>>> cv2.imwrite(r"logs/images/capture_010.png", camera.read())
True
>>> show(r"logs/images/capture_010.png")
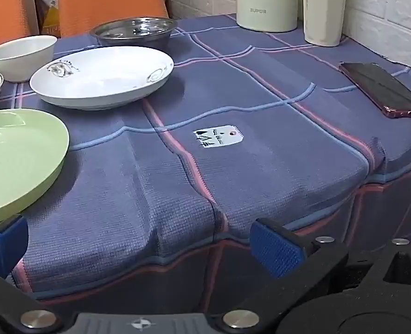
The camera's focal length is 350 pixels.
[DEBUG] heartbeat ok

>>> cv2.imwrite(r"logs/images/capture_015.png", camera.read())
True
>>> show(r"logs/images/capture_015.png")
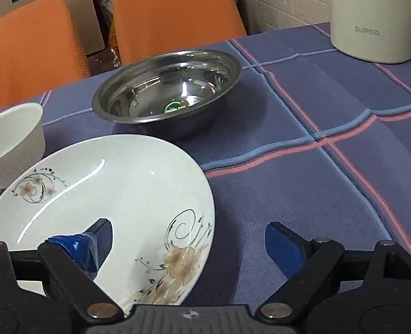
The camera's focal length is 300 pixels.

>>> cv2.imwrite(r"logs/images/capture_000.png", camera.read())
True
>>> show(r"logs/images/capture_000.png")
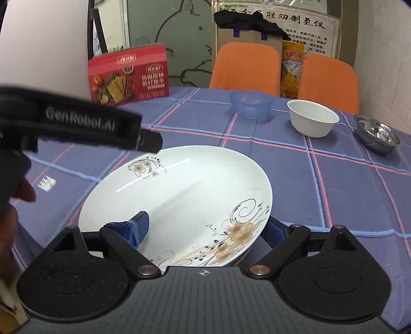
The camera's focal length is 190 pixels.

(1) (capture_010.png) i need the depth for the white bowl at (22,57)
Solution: 40 cm
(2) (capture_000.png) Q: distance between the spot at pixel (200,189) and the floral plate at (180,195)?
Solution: 2 cm
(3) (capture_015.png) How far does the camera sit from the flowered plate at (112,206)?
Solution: 21 cm
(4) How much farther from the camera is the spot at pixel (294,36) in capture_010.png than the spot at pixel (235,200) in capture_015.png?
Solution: 41 cm
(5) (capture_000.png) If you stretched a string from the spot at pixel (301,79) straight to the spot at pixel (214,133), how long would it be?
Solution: 75 cm
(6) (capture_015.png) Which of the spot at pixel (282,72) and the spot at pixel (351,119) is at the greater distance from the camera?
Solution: the spot at pixel (282,72)
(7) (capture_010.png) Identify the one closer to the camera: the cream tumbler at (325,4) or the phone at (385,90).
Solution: the phone
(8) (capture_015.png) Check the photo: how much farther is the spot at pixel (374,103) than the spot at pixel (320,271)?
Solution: 18 cm
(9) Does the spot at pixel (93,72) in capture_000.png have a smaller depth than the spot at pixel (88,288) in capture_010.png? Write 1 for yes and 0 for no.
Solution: 0
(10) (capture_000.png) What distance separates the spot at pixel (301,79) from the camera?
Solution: 79 cm
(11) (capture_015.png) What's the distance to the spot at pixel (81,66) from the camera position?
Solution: 74 cm
